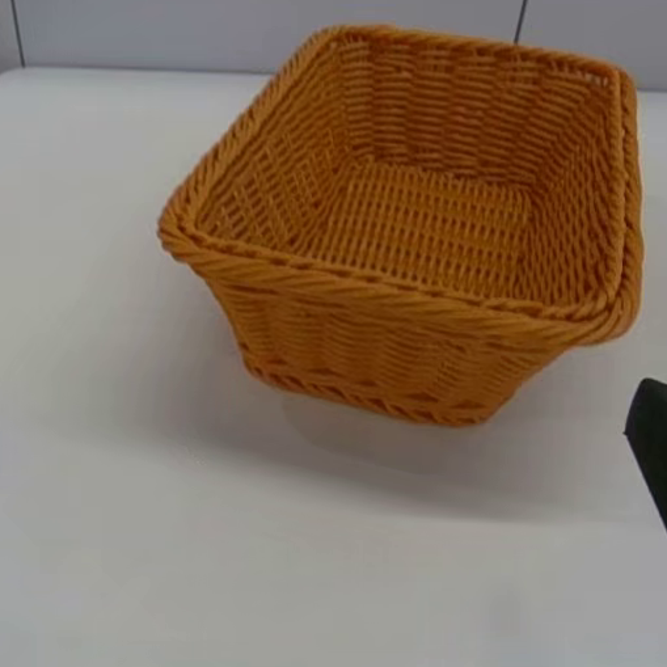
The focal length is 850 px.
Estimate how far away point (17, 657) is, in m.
0.31
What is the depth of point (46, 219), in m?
0.52
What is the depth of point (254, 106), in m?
0.43
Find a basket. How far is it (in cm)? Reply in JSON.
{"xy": [402, 215], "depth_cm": 53.2}
